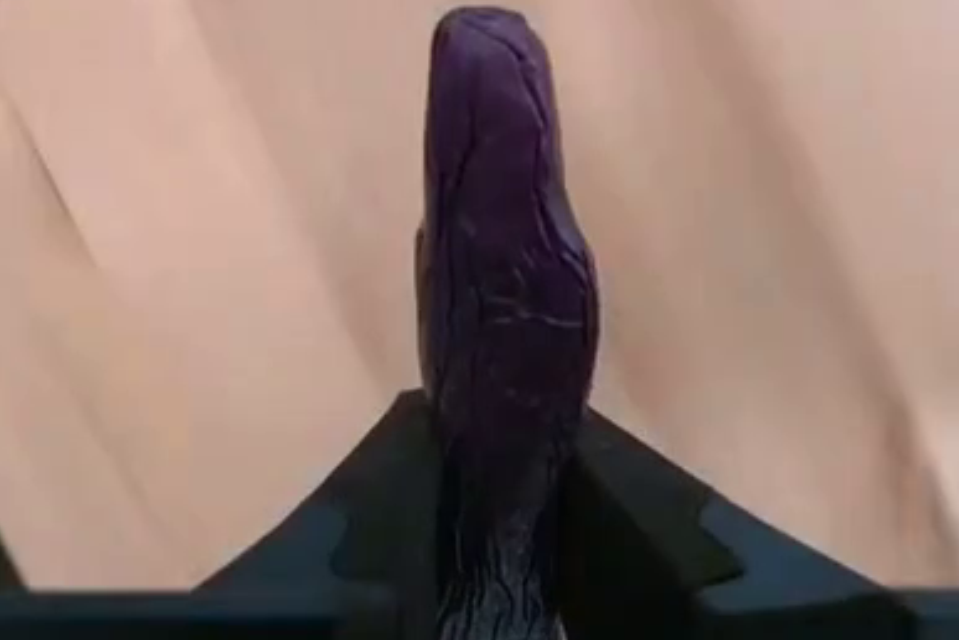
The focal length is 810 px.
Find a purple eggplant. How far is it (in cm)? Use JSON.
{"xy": [506, 274], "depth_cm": 8.2}
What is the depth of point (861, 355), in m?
0.153
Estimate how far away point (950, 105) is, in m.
0.146
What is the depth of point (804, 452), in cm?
15.7
